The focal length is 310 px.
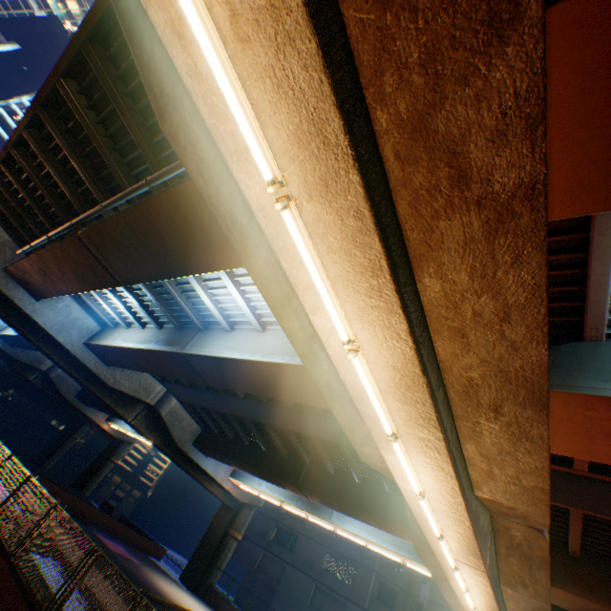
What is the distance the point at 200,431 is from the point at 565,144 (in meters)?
27.0

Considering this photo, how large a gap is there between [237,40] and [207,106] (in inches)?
28.4

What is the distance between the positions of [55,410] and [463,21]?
9009 cm

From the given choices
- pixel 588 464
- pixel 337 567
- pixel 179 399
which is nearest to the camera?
pixel 588 464

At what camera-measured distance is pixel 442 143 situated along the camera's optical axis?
9.91ft

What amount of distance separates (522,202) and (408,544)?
21.6m

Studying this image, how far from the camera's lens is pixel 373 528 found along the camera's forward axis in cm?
1933

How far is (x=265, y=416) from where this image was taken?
1836 centimetres

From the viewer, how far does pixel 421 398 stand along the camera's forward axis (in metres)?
4.82

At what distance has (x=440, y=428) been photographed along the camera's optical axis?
5.11 m

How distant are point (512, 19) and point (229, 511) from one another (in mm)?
35531

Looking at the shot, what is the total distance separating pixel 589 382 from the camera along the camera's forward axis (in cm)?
526

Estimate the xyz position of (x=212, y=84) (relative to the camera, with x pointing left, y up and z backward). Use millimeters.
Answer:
(921, 2187, -3023)

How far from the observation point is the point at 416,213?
3.58 m

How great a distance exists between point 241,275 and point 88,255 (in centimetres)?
533

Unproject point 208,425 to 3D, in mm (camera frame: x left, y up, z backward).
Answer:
(7895, -9762, -24891)

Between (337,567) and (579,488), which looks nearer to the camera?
(579,488)

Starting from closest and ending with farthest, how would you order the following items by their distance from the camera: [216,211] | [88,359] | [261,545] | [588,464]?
1. [216,211]
2. [588,464]
3. [88,359]
4. [261,545]

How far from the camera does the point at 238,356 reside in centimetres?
1039

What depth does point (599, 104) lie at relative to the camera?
9.71ft

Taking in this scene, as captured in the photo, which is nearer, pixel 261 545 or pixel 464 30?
pixel 464 30

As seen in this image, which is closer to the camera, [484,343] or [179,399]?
[484,343]

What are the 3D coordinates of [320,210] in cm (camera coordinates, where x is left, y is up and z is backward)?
(-17, 106, -341)
